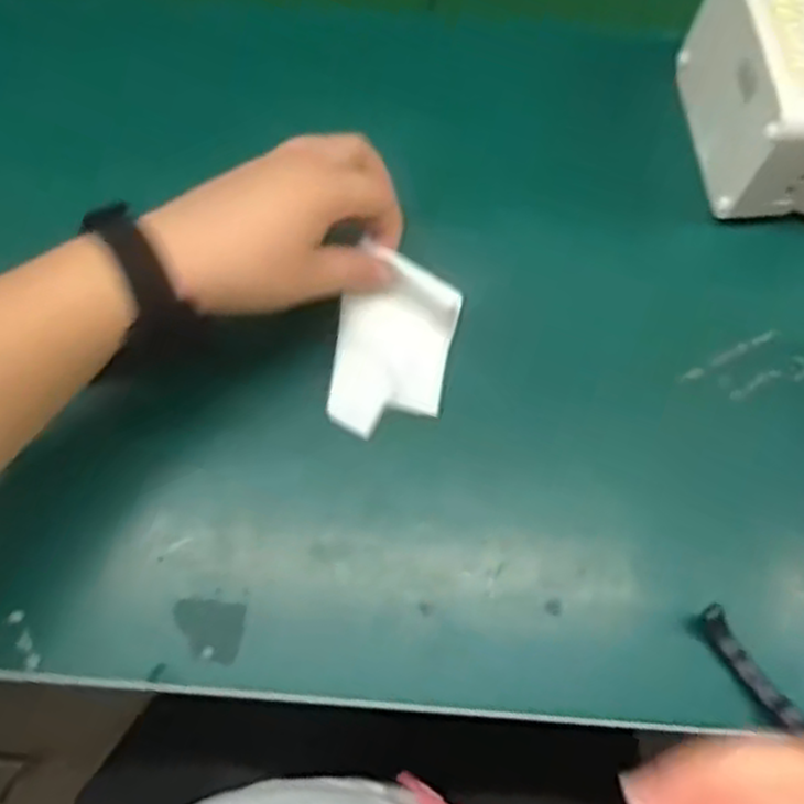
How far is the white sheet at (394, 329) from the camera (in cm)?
47.4
